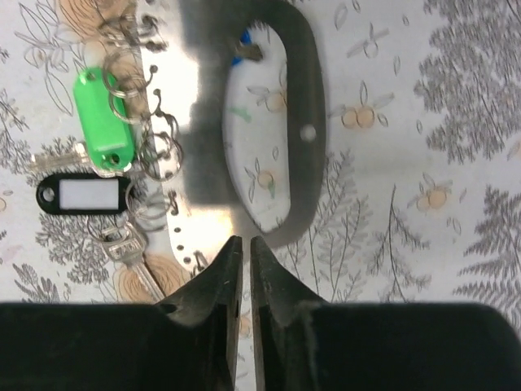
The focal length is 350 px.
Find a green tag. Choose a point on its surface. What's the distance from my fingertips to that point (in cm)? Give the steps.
Where the fingertips would meet: pixel (245, 242), depth ≈ 14.9 cm
Green tag: pixel (106, 130), depth ≈ 16.7 cm
Forward = object depth - fingertip depth = 16.7 - 14.9 = 1.8 cm
Right of the fingertips ≈ -6.6 cm
Down from the fingertips ≈ -5.1 cm
Straight-line distance = sqrt(forward^2 + right^2 + down^2) = sqrt(1.8^2 + (-6.6)^2 + (-5.1)^2) = 8.5 cm
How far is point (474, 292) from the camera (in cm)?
20.8
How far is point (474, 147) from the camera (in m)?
0.181
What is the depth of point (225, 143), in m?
0.176
